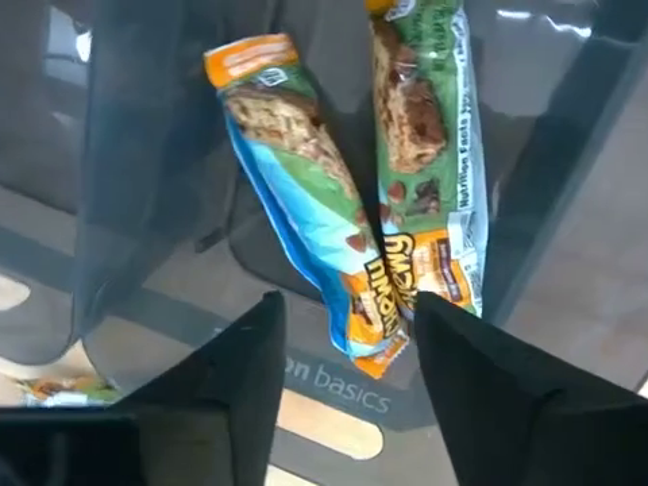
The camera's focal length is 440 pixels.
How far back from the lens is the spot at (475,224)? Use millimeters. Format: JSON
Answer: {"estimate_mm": 153}
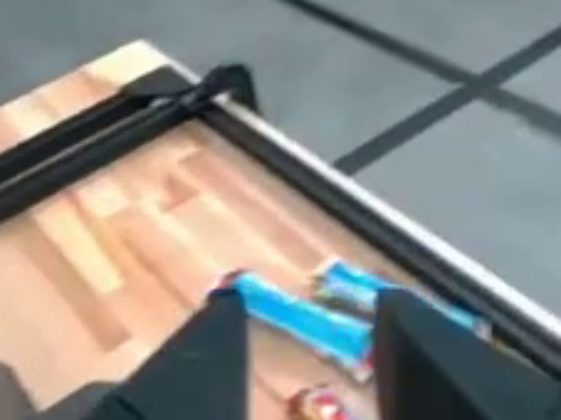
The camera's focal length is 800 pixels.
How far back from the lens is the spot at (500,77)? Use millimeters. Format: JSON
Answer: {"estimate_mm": 2245}
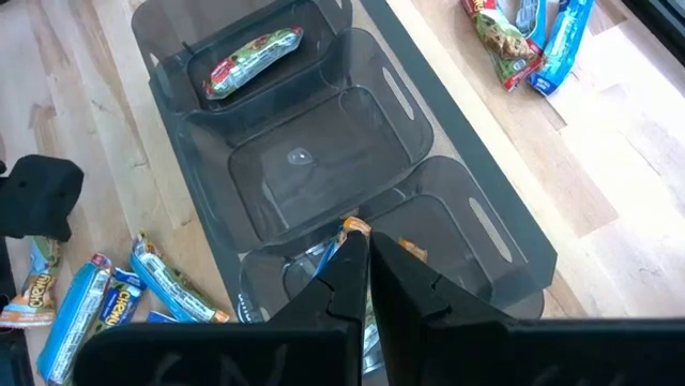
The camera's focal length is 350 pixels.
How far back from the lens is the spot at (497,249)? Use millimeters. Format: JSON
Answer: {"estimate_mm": 323}
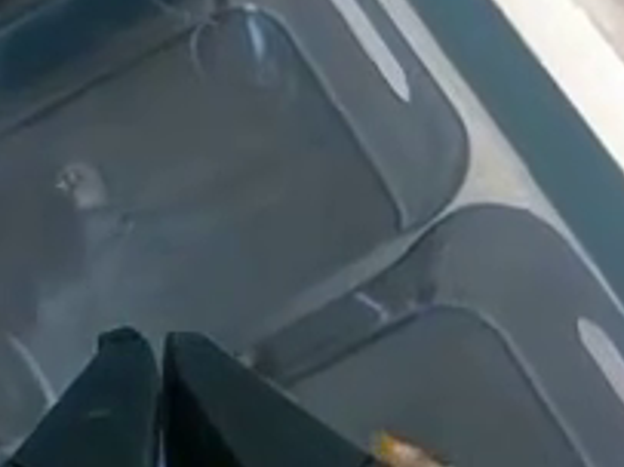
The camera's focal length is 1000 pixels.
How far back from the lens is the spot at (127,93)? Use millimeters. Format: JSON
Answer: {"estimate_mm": 387}
